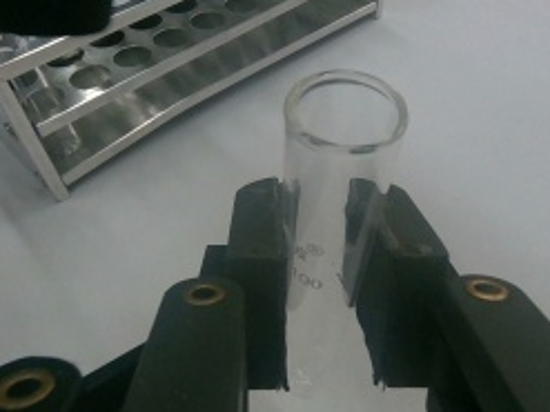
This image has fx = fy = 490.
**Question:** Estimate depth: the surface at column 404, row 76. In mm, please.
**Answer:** ~292 mm

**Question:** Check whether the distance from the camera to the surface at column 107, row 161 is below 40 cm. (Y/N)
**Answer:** Y

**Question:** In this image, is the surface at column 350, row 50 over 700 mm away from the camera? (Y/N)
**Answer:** N

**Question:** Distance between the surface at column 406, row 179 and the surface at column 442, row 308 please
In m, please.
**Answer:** ~0.168 m

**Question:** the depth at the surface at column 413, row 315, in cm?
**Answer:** ~7.8 cm

